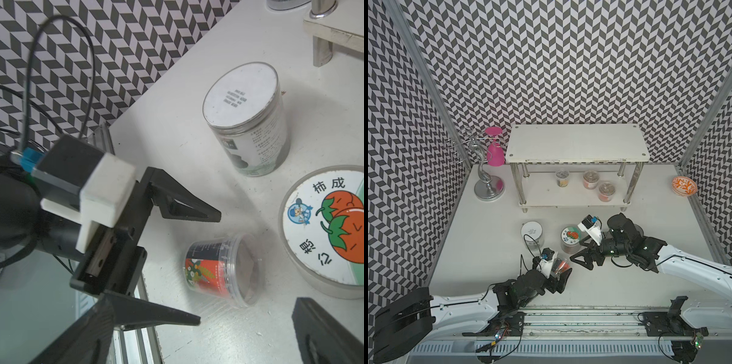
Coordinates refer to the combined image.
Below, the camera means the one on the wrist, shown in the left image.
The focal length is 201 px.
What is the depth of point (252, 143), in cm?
22.0
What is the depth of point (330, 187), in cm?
14.8
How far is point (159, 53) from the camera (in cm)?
52.9
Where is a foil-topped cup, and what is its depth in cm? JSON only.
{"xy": [218, 271], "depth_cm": 19.6}
